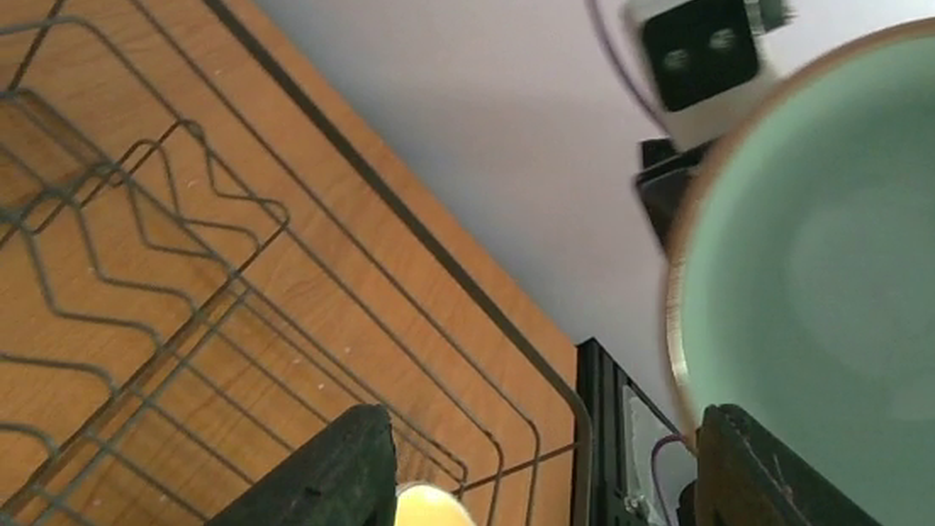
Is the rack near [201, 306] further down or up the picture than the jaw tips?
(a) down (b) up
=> (b)
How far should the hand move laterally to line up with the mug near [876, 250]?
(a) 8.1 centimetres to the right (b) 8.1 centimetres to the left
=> (a)
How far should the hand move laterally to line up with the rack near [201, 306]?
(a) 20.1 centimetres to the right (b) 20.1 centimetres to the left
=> (b)
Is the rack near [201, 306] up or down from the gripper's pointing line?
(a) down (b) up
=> (a)
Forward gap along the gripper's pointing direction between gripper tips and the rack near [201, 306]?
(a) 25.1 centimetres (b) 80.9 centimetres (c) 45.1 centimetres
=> (a)
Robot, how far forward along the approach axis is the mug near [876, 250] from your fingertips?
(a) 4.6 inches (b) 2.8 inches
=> (b)
